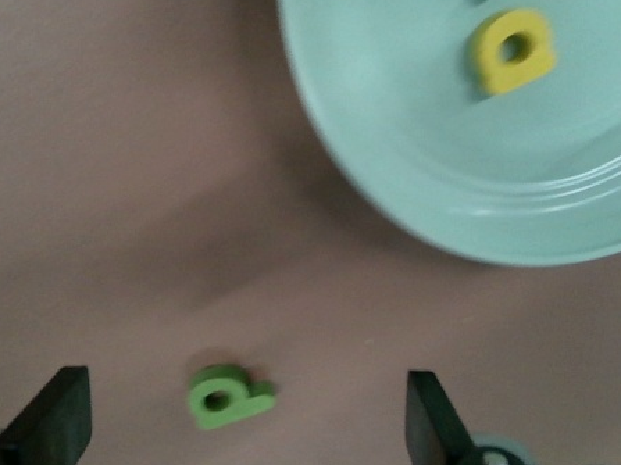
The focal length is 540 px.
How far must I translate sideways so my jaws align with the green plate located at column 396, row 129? 1.9 inches right.
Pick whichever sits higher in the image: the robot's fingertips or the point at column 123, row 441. The robot's fingertips.
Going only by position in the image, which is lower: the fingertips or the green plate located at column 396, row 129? The fingertips.
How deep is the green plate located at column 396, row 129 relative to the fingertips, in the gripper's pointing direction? Around 1.0 inches.
